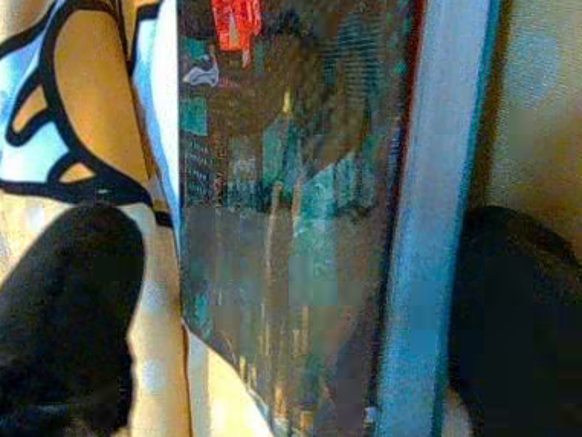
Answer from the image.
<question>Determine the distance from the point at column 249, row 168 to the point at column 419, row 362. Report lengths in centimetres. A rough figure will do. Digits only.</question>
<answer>7</answer>
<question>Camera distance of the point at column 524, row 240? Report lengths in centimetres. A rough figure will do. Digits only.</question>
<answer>9</answer>
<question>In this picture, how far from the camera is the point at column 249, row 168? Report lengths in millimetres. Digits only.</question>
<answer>149</answer>
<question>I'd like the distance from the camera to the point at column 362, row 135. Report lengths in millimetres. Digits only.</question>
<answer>95</answer>
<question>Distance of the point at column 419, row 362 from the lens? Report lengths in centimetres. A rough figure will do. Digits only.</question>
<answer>9</answer>
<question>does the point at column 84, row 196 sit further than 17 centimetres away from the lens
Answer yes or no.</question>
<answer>Yes.</answer>
